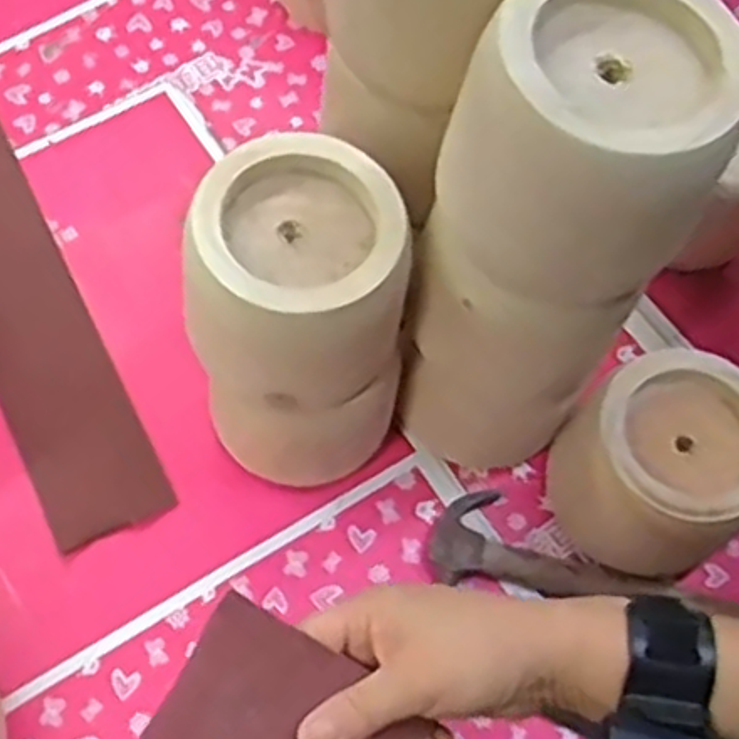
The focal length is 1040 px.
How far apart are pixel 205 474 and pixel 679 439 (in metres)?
0.344

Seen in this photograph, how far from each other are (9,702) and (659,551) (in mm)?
462

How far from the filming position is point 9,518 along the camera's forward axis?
76.6cm

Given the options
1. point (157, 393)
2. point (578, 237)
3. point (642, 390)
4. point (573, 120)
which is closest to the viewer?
point (573, 120)

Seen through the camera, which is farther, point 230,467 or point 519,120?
point 230,467

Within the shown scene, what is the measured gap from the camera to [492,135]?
1.649 ft

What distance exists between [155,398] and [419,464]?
0.699 ft

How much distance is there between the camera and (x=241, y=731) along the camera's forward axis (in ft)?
1.489

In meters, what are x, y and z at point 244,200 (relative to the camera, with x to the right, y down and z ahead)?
(-0.074, -0.099, 0.606)

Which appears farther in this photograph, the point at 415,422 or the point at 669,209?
the point at 415,422

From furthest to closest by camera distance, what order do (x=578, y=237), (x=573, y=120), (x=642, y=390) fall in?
(x=642, y=390), (x=578, y=237), (x=573, y=120)

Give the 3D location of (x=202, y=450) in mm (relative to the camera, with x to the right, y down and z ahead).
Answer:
(-129, 63, 795)

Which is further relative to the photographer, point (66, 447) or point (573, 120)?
point (66, 447)

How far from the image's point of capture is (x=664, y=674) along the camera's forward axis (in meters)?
0.446

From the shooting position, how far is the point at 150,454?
0.790m

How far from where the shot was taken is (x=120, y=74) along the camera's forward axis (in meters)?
0.945

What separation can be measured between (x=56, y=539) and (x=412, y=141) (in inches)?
15.36

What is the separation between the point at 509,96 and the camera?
0.481 m

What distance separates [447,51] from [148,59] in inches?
18.44

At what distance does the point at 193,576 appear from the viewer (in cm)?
76.2

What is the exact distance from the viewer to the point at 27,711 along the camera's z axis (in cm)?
71.0

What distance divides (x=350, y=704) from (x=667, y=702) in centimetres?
13.4

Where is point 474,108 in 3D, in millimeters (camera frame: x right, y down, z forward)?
(50, -126, 505)
